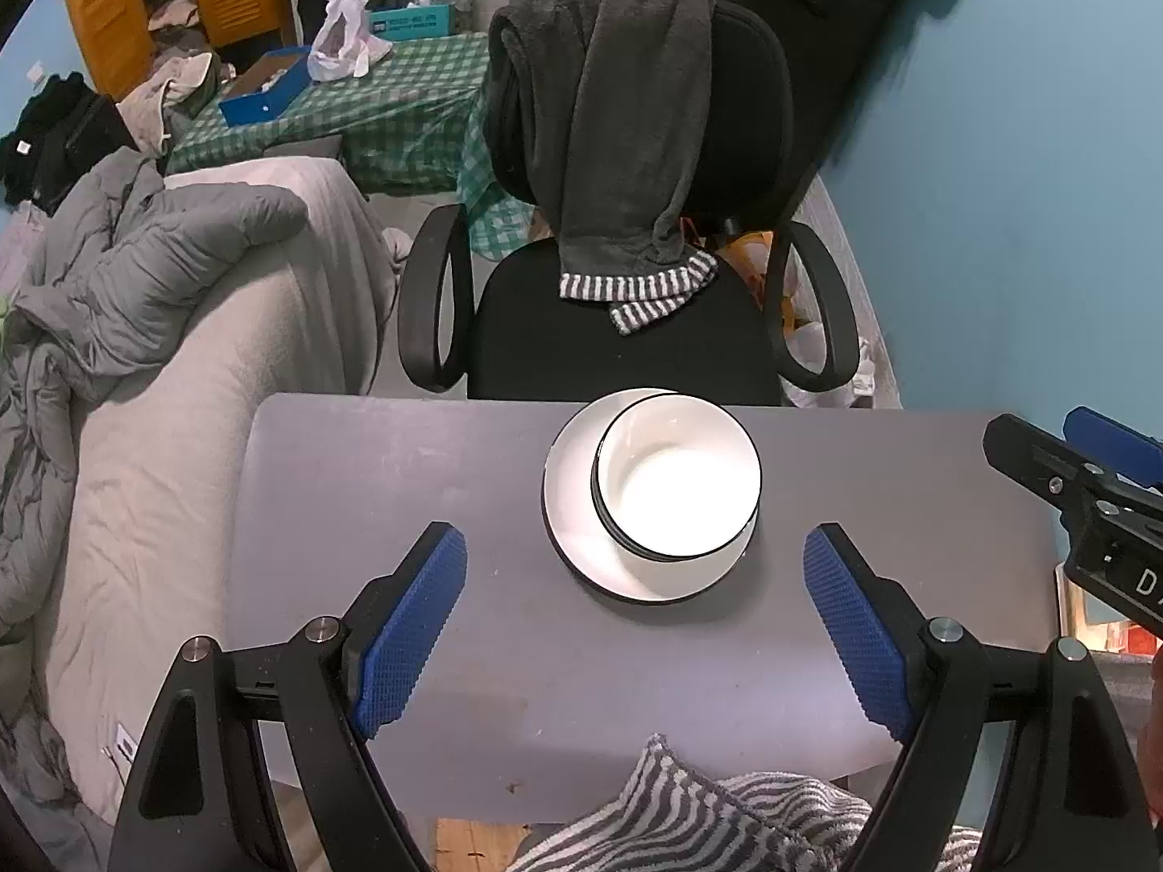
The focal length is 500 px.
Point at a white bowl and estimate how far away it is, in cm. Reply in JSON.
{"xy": [676, 487], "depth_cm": 30.2}
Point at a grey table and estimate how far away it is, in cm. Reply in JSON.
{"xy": [395, 463], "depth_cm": 37.7}
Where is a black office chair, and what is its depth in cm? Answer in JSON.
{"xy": [639, 340], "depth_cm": 70.9}
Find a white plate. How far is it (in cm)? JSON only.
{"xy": [580, 543], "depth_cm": 34.5}
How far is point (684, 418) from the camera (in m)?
0.320
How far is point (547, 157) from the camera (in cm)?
61.1
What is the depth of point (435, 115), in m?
1.065
